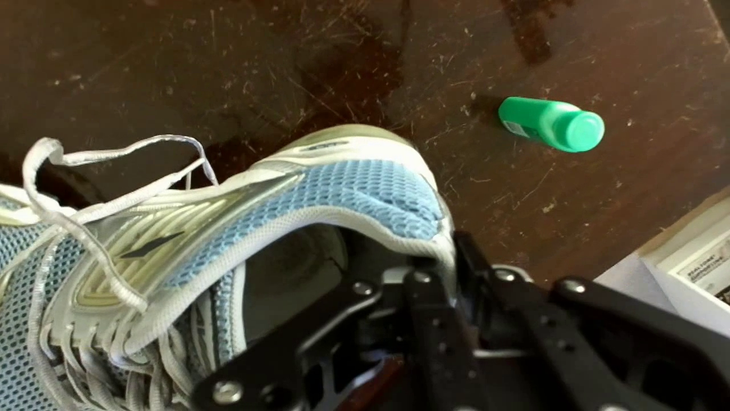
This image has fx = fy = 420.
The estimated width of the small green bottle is 2.8 centimetres.
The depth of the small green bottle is 26.2 centimetres.
